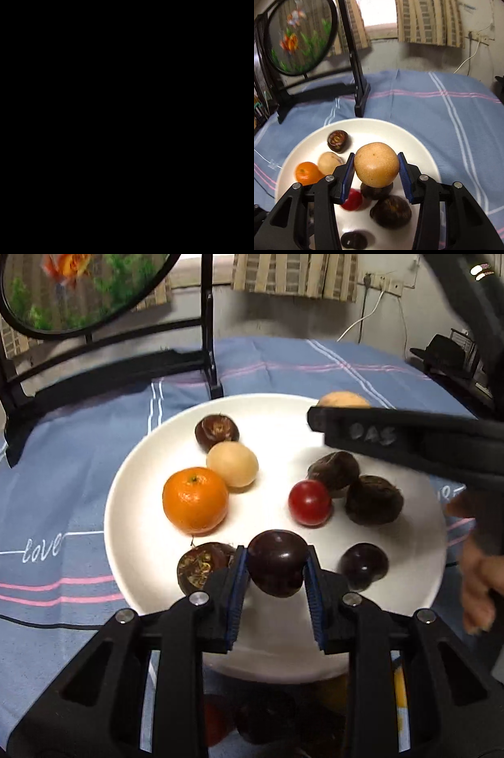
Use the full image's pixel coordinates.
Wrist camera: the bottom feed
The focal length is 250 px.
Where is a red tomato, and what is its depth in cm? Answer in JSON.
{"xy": [310, 501], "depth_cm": 16.7}
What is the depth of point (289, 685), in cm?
10.8
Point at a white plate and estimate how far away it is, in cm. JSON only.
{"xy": [145, 474], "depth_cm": 18.4}
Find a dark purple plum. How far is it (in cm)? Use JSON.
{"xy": [277, 567], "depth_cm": 10.3}
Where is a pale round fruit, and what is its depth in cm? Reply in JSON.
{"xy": [233, 464], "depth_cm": 18.0}
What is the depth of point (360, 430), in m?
0.09
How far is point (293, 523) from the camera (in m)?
0.18
